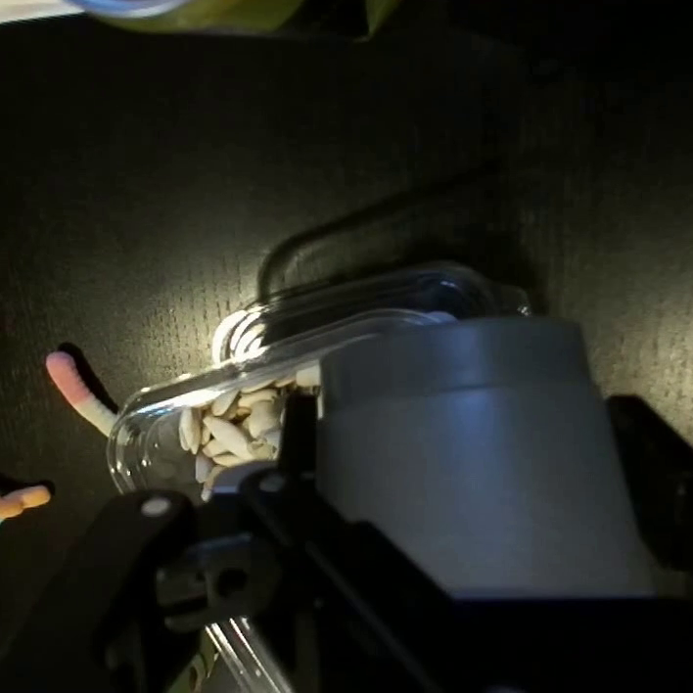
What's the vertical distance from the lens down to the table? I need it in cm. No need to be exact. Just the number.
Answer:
27
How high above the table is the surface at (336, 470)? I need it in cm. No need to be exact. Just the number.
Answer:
16
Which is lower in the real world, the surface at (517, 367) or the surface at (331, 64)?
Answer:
surface at (331, 64)
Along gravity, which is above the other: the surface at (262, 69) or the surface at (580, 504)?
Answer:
surface at (580, 504)
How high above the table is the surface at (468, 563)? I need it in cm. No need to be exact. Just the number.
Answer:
17
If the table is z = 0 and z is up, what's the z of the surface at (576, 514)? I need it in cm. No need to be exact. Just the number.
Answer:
16
